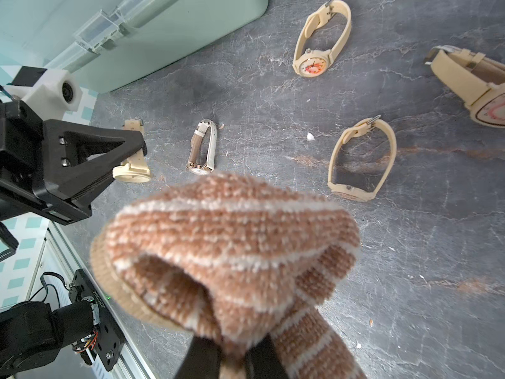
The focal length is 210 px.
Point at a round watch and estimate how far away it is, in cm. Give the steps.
Pixel: (311, 63)
Edge pixels: (302, 29), (342, 47)
Size in the image = √((342 − 302)² + (47 − 29)²) = 44 px
Actual size ≈ 6.1 cm
Distance = focal length × actual size ÷ size in the image = 210 × 6.1 ÷ 44 = 29.1 cm
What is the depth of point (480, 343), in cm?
17.8
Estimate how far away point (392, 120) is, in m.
0.235
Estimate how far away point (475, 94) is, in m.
0.186
